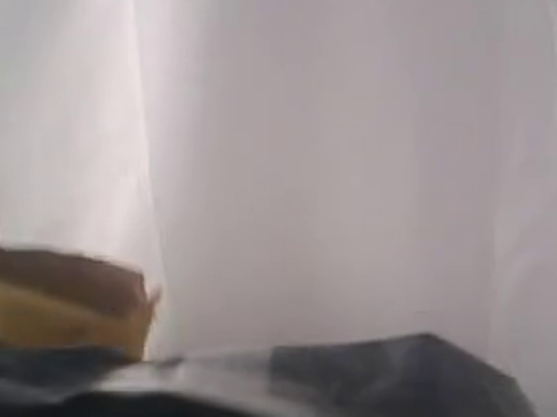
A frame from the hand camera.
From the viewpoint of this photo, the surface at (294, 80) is 613 millimetres away.
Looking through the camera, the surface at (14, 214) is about 695 millimetres away.
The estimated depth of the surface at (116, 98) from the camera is 641 millimetres.
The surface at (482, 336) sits 660 millimetres from the camera.
